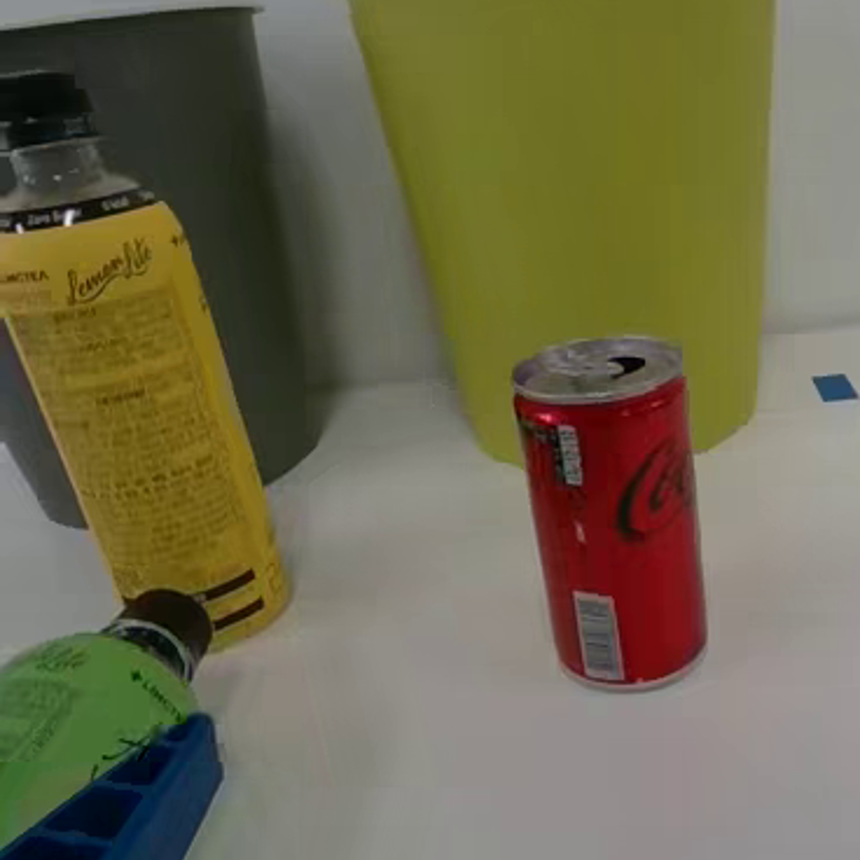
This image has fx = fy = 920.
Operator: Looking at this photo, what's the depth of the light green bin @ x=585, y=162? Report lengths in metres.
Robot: The depth is 0.372 m.
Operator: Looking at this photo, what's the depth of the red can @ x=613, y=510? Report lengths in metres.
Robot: The depth is 0.263 m.
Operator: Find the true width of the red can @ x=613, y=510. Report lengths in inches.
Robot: My estimate is 1.9 in.
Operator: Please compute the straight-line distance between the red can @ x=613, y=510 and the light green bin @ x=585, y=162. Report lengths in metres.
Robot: Estimated: 0.174 m.
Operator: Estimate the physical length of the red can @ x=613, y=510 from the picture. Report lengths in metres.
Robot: 0.110 m, roughly.
